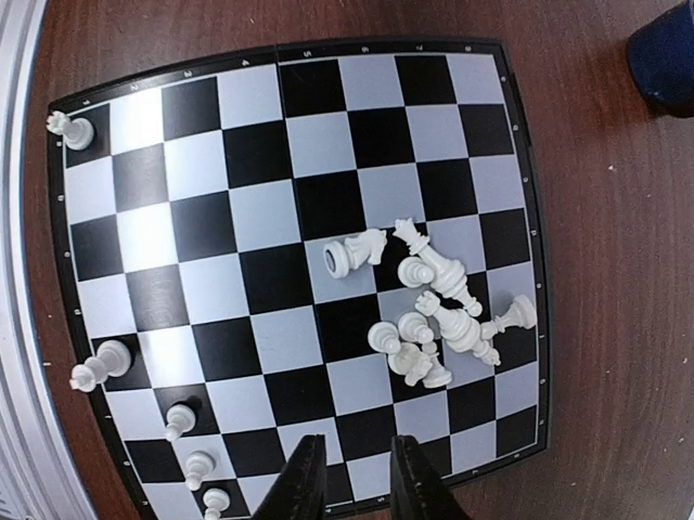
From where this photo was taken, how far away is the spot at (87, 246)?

I'd say 16.1 centimetres.

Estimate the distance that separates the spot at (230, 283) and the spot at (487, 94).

approx 17.6 centimetres

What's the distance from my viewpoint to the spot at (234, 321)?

About 17.5 centimetres from the camera.

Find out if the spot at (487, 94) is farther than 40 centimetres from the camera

No.

